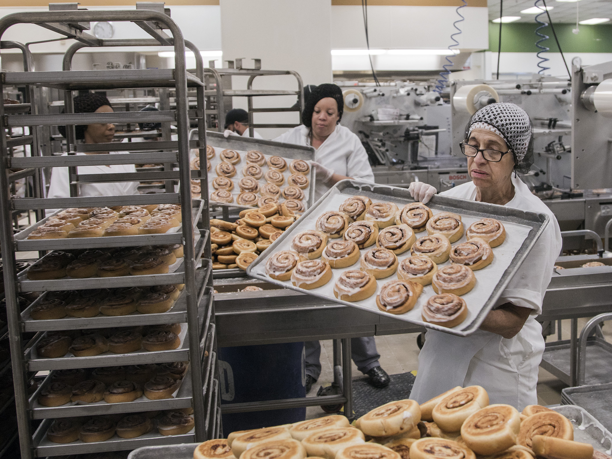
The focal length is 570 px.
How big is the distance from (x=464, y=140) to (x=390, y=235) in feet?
1.19

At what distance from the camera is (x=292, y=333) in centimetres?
238

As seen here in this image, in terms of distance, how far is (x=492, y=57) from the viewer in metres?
13.0

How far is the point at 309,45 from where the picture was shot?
593 cm

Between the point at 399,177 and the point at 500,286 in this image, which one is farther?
the point at 399,177

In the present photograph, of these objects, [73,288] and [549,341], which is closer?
[73,288]

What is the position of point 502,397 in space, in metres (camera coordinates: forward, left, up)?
(1.68, -0.58, -0.49)

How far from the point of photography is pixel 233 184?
308 centimetres

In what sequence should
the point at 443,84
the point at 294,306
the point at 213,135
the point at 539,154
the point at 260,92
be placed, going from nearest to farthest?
the point at 294,306
the point at 213,135
the point at 260,92
the point at 539,154
the point at 443,84

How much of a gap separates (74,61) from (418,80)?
16.8 feet

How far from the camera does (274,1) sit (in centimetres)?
586

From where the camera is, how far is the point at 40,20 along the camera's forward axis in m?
1.46

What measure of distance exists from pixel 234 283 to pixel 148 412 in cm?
92

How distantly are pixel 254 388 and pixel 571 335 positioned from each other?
1.77m

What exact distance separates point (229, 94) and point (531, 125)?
2.54 m

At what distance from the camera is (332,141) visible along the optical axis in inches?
137

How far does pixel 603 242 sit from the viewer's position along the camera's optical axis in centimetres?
561

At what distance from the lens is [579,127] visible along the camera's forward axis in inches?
116

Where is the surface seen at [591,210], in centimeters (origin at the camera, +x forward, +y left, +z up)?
(510, -253, 17)

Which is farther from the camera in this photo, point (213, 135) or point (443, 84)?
point (443, 84)

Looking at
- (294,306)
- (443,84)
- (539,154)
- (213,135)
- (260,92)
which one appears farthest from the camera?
(443,84)

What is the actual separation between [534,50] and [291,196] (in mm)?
13206

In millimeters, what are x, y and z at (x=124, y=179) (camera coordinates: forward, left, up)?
(1832, 588, 161)
